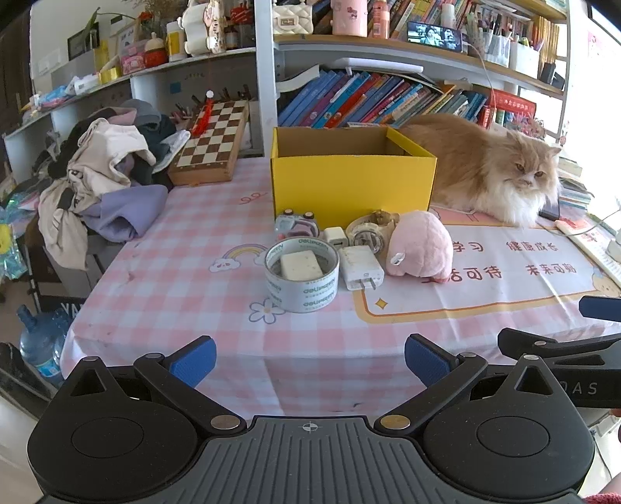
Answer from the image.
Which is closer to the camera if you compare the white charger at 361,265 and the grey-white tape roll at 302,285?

The grey-white tape roll

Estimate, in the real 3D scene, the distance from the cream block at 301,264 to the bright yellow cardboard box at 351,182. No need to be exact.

Approximately 6 inches

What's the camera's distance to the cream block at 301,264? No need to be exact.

Approximately 13 inches

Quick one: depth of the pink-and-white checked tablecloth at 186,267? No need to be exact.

Approximately 15 inches

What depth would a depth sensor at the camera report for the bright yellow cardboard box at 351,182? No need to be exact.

Approximately 15 inches

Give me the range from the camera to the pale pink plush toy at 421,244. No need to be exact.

Approximately 12 inches

